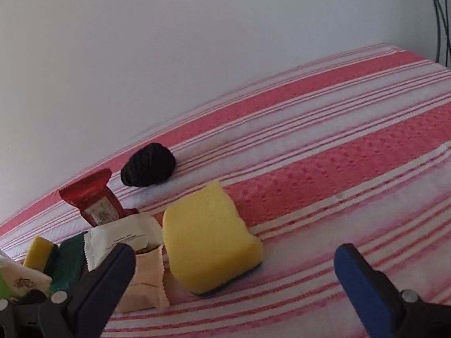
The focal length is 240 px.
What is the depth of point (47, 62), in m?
0.268
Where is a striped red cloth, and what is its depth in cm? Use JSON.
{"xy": [375, 148], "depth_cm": 18.9}
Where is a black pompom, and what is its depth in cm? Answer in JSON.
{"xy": [151, 164], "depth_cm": 24.6}
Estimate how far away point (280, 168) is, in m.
0.216
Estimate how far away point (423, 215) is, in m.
0.128
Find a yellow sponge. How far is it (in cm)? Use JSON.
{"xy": [211, 247], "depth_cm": 14.2}
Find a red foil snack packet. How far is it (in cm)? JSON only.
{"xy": [90, 194], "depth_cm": 18.8}
